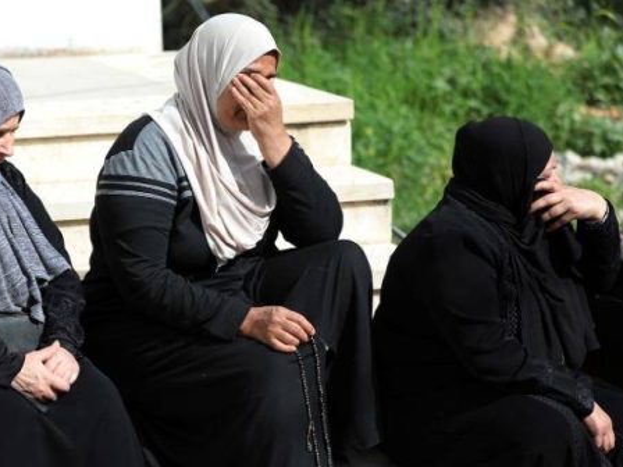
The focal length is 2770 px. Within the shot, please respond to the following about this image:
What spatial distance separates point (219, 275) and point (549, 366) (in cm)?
96

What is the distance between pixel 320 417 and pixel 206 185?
70 cm

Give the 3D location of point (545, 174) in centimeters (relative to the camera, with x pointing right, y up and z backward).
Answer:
(62, 16, -729)

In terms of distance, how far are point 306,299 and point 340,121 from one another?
2946 mm

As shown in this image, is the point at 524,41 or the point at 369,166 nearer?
the point at 369,166

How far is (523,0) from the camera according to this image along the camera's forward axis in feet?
59.1

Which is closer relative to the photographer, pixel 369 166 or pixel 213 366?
pixel 213 366

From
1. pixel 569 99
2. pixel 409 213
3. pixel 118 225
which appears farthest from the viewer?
pixel 569 99

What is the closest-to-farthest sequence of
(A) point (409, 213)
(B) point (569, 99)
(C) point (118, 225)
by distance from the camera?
(C) point (118, 225) < (A) point (409, 213) < (B) point (569, 99)

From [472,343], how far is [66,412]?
1047 millimetres

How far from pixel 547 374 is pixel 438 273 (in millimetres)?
380

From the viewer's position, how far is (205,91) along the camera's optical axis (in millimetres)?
7309

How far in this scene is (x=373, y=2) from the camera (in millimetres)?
17398

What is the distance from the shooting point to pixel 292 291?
7.32 metres

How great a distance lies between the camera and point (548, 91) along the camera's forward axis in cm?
1494

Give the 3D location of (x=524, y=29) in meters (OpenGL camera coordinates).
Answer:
(1.33, 1.27, -17.30)

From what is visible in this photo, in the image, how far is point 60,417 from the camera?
21.5 ft

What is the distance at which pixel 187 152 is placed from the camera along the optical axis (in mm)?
7219

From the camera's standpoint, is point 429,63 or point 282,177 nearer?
point 282,177

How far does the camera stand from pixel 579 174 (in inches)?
562

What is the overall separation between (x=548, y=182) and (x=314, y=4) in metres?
10.2

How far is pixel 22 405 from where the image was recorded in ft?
21.1

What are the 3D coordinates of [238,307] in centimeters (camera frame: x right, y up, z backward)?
(-19, -19, -707)
